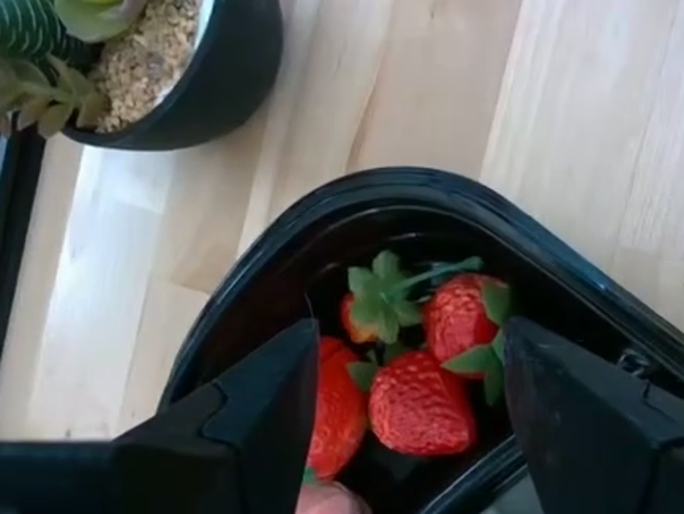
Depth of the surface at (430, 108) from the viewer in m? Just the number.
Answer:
0.187
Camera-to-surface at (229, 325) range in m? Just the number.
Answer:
0.165
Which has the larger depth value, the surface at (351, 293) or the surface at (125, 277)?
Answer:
surface at (125, 277)
